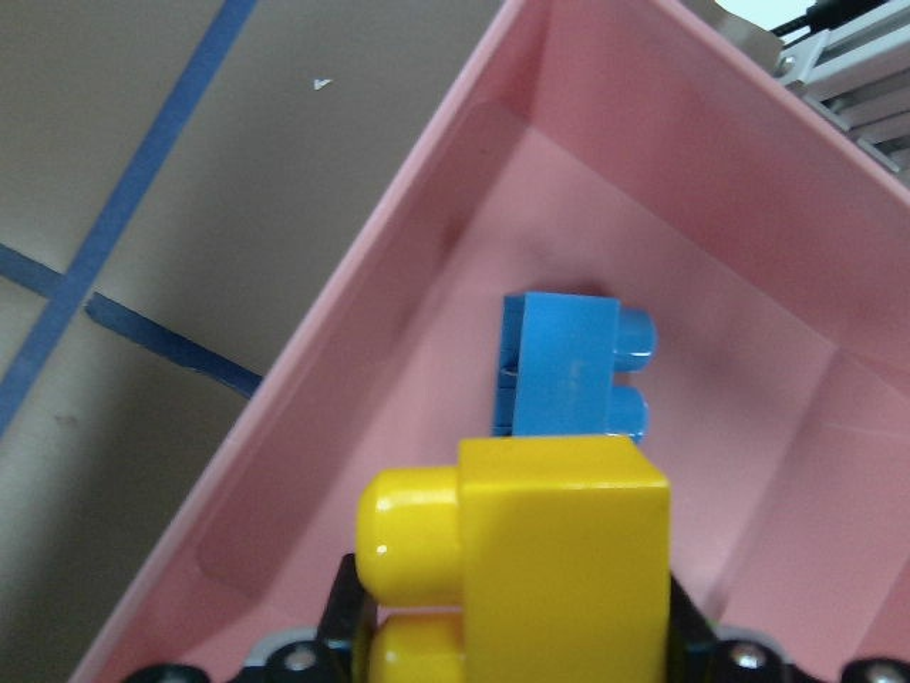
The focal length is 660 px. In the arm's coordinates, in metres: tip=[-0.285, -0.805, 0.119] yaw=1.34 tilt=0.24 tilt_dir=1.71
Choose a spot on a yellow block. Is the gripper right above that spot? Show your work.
Yellow block: pixel (548, 564)
Spot straight below the gripper: (509, 580)
Offset right in the image ≈ -0.004 m
Offset up in the image ≈ 0.018 m
Image right, in the arm's axes = (cos(yaw), sin(yaw)) = (cos(1.34), sin(1.34)) = (0.229, 0.973)
Image up, in the arm's axes = (-sin(yaw), cos(yaw)) = (-0.973, 0.229)
Move = offset right · image right + offset up · image up = -0.004 · (0.229, 0.973) + 0.018 · (-0.973, 0.229) = (-0.018, 0.000) m
New position = tip + move = (-0.285, -0.805) + (-0.018, 0.000) = (-0.303, -0.805) m
Distance to move = √((-0.018)² + 0.000²) = 0.018 m
Lined up (within 0.02 m)? 0.018 < 0.02, so yes
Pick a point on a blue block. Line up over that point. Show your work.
Blue block: pixel (569, 362)
Spot straight below the gripper: (509, 580)
Offset right in the image ≈ 0.049 m
Offset up in the image ≈ 0.048 m
Image right, in the arm's axes = (cos(yaw), sin(yaw)) = (cos(1.34), sin(1.34)) = (0.229, 0.973)
Image up, in the arm's axes = (-sin(yaw), cos(yaw)) = (-0.973, 0.229)
Move = offset right · image right + offset up · image up = 0.049 · (0.229, 0.973) + 0.048 · (-0.973, 0.229) = (-0.035, 0.059) m
New position = tip + move = (-0.285, -0.805) + (-0.035, 0.059) = (-0.320, -0.746) m
Distance to move = √((-0.035)² + 0.059²) = 0.069 m
Lined up before the move (within 0.02 m)? 0.069 ≥ 0.02, so no
